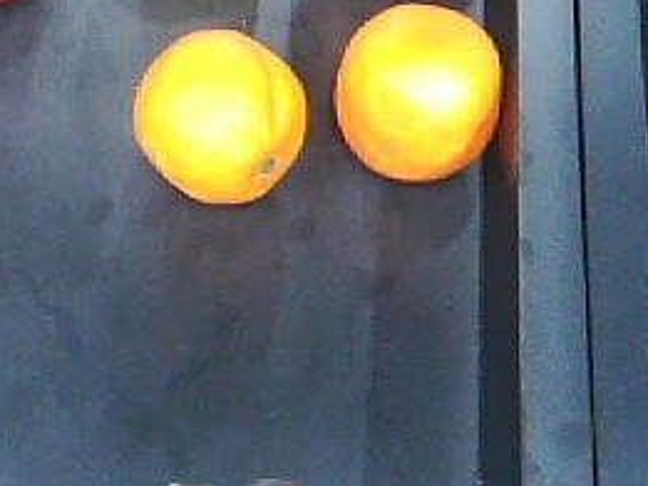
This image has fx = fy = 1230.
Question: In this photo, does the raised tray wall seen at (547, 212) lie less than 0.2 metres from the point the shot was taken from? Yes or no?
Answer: no

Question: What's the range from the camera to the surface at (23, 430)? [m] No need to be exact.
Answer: 0.49 metres

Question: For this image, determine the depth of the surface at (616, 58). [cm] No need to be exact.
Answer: 53 centimetres

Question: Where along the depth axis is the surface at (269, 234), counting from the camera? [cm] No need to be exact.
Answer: 55 centimetres

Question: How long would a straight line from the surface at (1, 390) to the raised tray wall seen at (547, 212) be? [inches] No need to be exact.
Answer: 9 inches

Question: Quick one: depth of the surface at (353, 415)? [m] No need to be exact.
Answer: 0.50 metres

